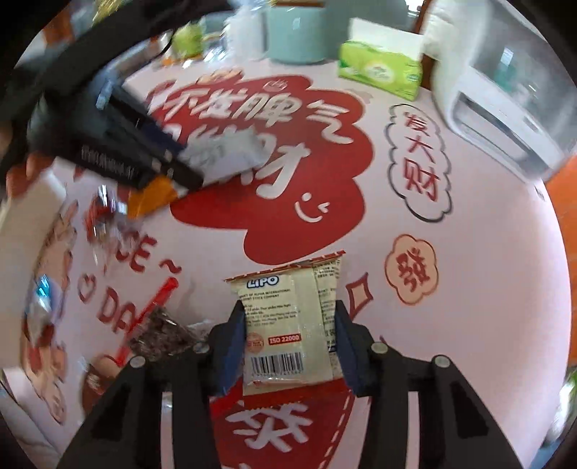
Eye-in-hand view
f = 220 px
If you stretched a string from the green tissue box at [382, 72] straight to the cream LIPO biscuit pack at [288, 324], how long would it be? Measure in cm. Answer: Approximately 35.6cm.
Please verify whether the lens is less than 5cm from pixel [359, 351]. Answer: No.
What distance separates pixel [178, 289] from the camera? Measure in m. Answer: Pixel [178, 289] sits about 0.142m away.
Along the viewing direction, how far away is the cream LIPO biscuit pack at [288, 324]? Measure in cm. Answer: About 10.6cm.
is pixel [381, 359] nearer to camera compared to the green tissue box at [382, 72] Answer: Yes.
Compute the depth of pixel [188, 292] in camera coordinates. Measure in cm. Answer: Estimated at 14.2cm.
